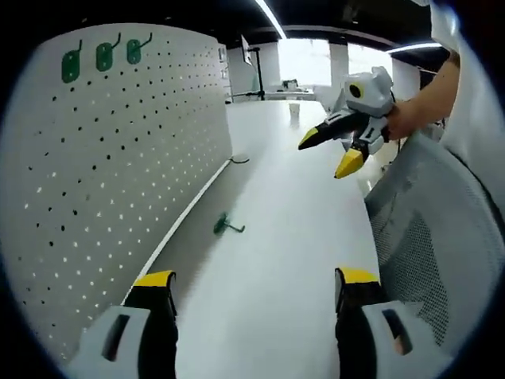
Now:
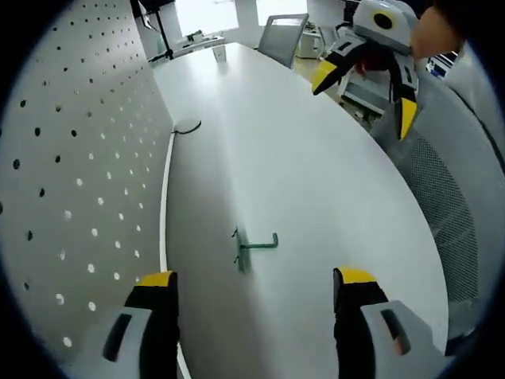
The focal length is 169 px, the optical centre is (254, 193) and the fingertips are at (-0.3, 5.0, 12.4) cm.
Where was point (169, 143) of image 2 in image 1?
[222, 165]
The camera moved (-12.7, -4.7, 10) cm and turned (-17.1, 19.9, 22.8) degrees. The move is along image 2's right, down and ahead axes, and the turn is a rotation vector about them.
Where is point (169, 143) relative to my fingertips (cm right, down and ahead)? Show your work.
In image 1: (222, 165)
Lens distortion: too large to triangulate
Depth by eye ≈ 26.4 cm
Right of the camera ≈ -15.0 cm
Down from the camera ≈ -8.9 cm
From the fingertips = (right, down, depth) − fingertips = (-15.0, -8.9, 26.4) − (-0.3, 5.0, 12.4) = (-14.7, -13.9, 14.0) cm
Is that point where the fingertips would close? no
